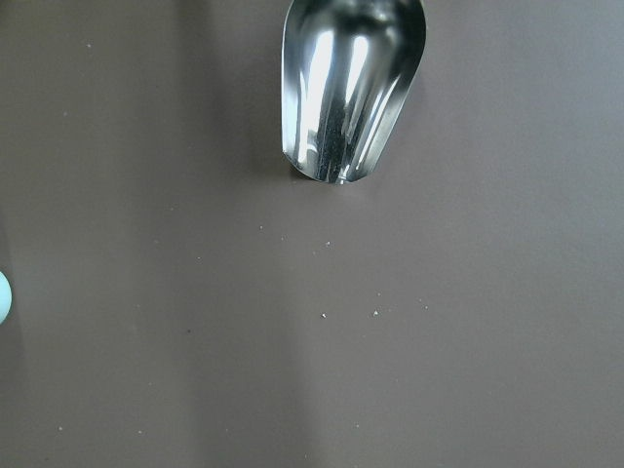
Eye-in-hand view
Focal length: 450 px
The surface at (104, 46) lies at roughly 35.5 cm from the camera.
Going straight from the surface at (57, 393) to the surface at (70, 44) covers 27.8 cm.
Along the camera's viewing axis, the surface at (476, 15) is 33.5 cm out.
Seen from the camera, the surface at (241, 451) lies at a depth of 34.8 cm.
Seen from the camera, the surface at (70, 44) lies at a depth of 35.7 cm.
